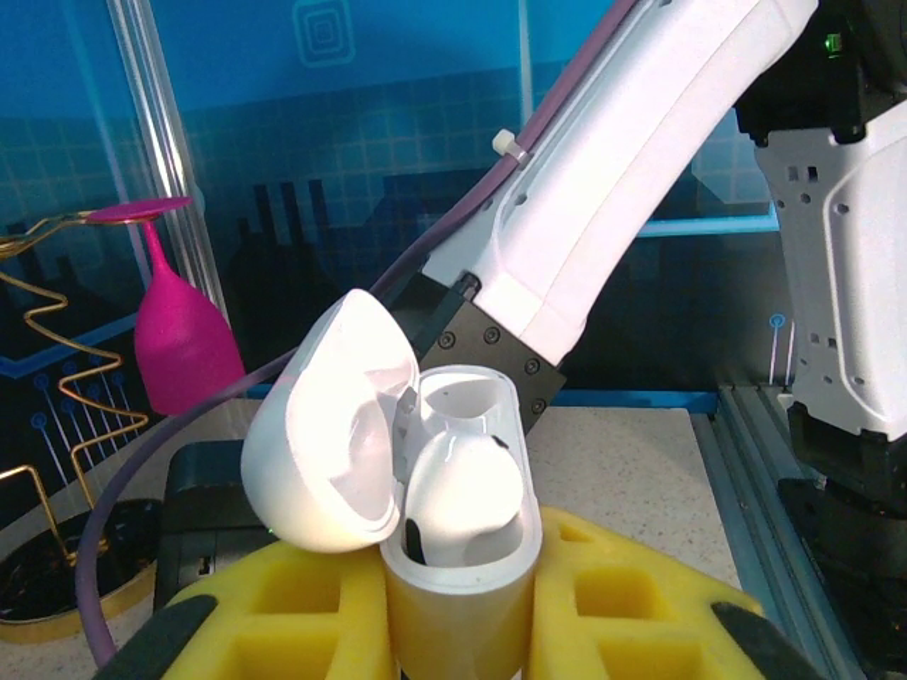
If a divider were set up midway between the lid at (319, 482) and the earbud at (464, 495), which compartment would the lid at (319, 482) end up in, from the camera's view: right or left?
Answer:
Left.
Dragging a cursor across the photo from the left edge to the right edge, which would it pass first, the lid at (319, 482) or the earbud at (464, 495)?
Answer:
The lid.
